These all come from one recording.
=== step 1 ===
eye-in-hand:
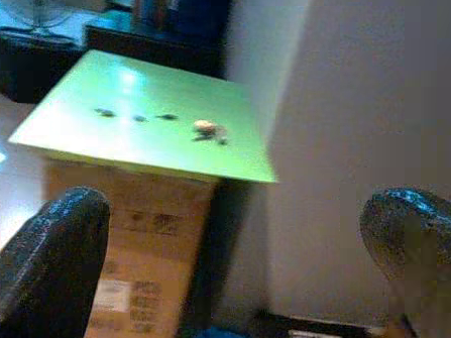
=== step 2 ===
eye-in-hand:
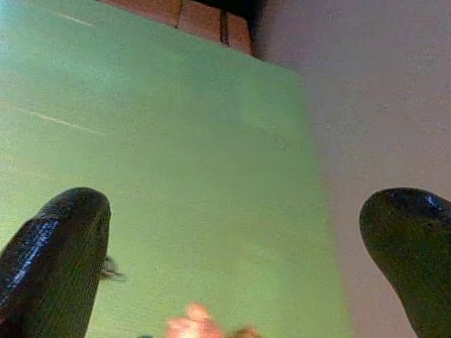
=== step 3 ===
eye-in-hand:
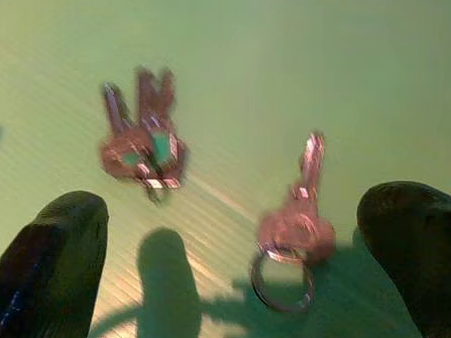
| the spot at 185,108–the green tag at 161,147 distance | 2.0 centimeters |
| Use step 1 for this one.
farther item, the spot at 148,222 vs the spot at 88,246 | the spot at 148,222 |
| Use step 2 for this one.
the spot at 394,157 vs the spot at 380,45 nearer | the spot at 394,157 |
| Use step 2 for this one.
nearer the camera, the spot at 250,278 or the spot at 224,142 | the spot at 250,278 |
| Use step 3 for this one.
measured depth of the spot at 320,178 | 14.1 centimeters |
